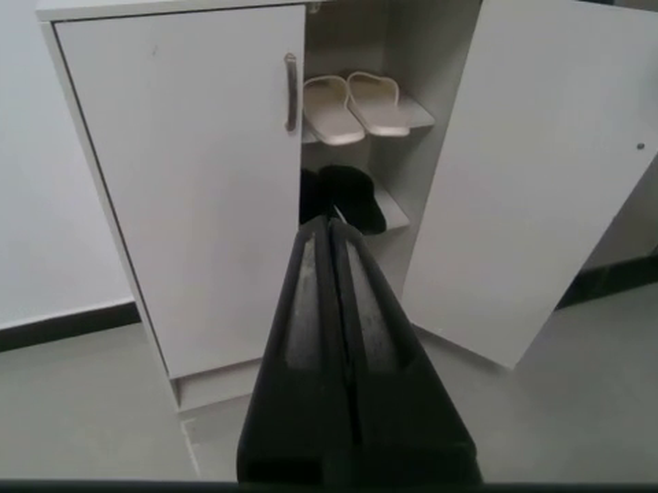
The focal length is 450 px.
Of point (7, 452) and point (368, 100), which has the smaller depth? Tell me briefly.
Comparing how far point (7, 452) and point (368, 100) are from the camera, the nearer is point (368, 100).

Of point (30, 197) and point (192, 100), which has the smaller depth? Tell me briefly.
Comparing how far point (30, 197) and point (192, 100) are from the camera, the nearer is point (192, 100).

Of point (144, 312) and point (121, 244), which has the smaller depth? Tell me briefly.
Comparing how far point (144, 312) and point (121, 244) are from the camera, the nearer is point (121, 244).

Can you tell if point (237, 225) is more than 0.79m away from the camera? Write 1 for yes and 0 for no.
0

need distance point (144, 312) to point (368, 100)
Tell me briefly.
distance from point (144, 312) to point (368, 100) is roughly 0.441m

